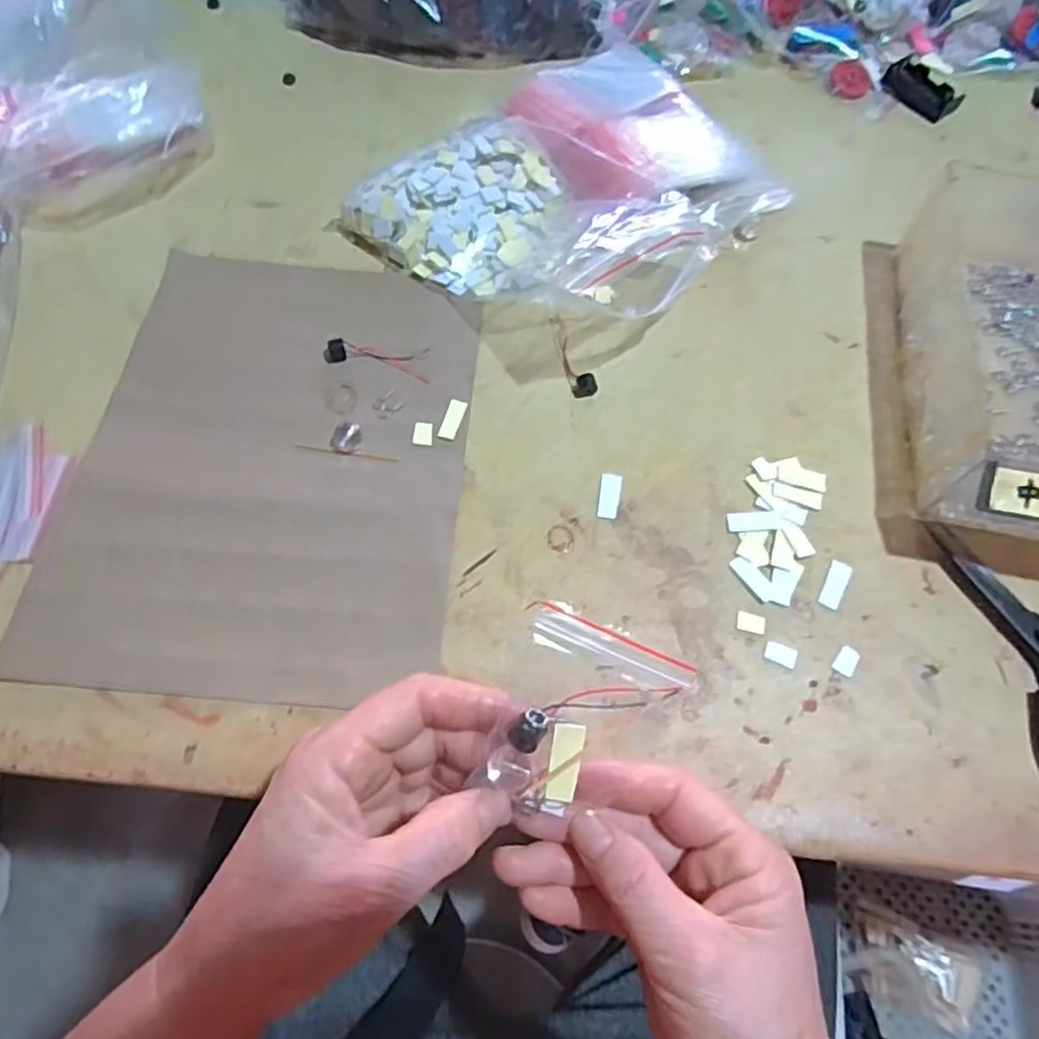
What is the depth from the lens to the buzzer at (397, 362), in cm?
41.7
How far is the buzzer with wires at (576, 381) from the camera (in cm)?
42.9
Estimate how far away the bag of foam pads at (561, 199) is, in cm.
46.3
